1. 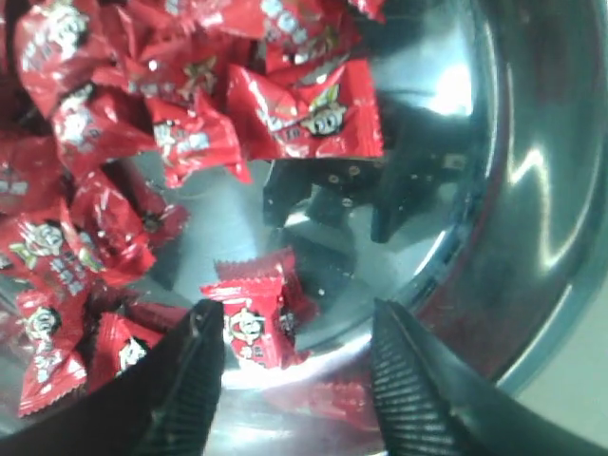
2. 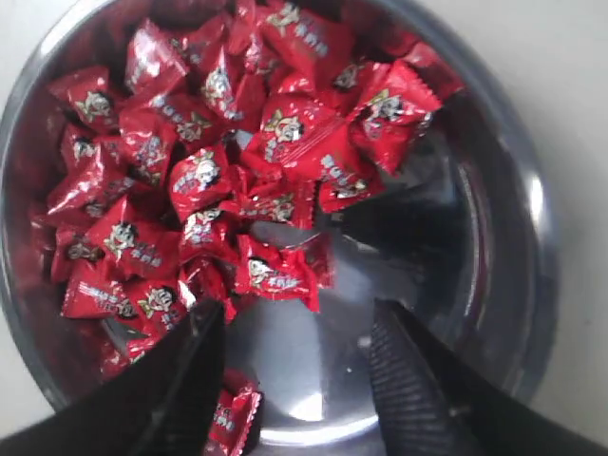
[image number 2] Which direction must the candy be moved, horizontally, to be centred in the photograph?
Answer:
Right
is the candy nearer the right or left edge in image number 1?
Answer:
Left
